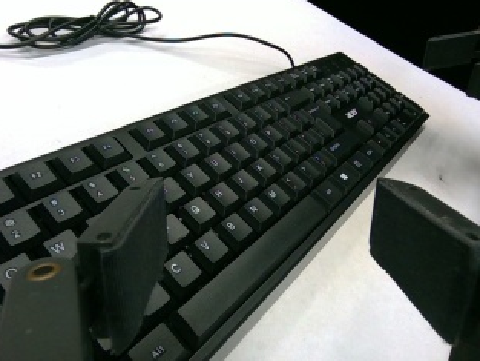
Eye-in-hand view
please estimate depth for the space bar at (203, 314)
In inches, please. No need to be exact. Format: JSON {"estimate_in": 6}
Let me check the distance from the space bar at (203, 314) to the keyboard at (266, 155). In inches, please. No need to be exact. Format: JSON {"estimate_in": 4}
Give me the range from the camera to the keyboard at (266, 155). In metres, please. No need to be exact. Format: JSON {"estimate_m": 0.22}
